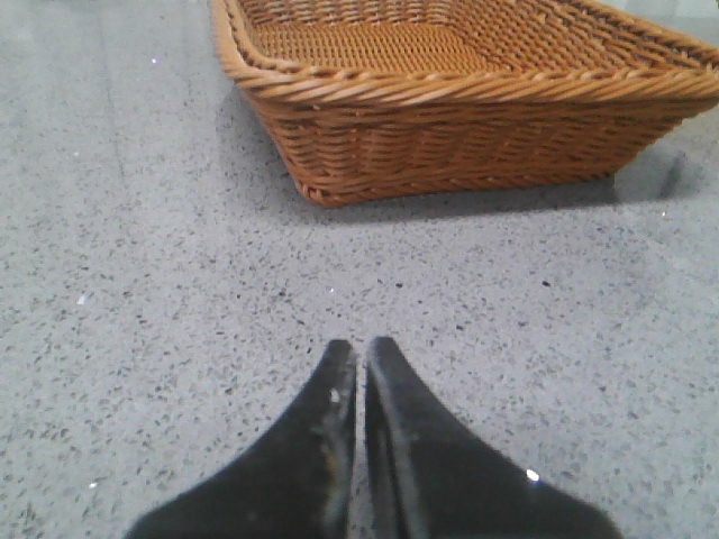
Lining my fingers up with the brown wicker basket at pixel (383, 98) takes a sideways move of 1.0 centimeters right.
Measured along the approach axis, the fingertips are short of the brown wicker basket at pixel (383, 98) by 10.4 centimeters.
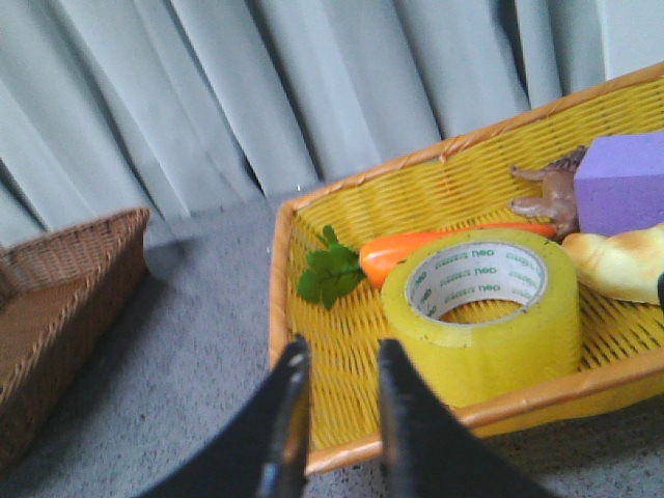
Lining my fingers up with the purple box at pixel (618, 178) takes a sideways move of 18.0 centimeters right.
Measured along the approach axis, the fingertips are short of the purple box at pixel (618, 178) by 21.2 centimeters.
